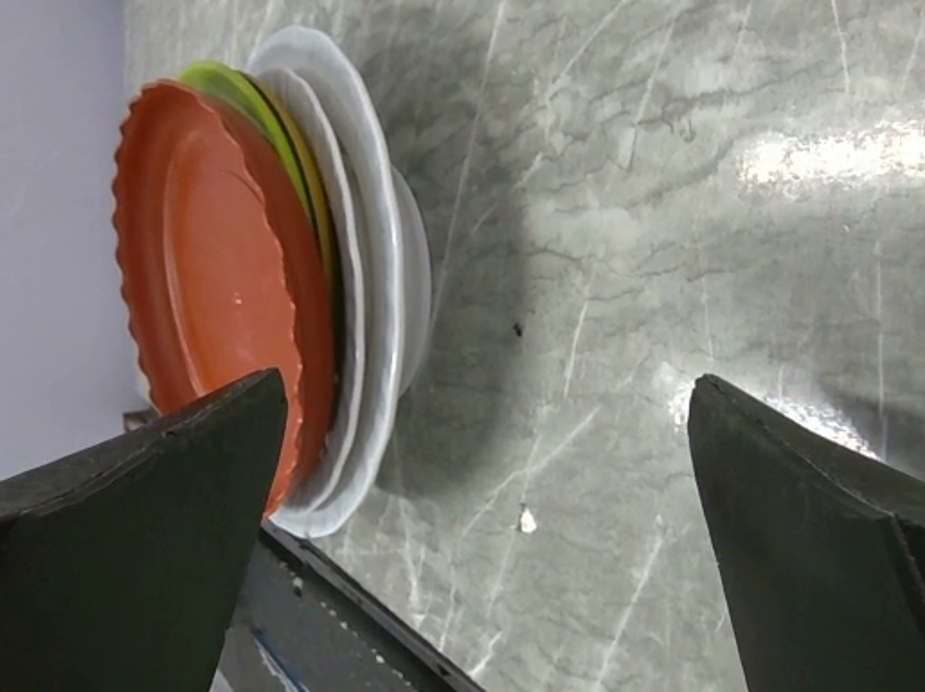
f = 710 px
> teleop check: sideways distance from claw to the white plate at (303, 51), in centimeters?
Left by 7.4 centimeters.
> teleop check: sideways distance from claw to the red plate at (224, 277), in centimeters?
Left by 11.6 centimeters.
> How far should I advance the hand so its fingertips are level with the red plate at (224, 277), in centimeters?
11.6 centimeters.
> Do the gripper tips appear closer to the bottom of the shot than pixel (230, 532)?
No.
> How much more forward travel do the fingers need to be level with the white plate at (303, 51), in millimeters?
165 millimeters.
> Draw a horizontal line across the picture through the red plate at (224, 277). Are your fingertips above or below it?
Below.
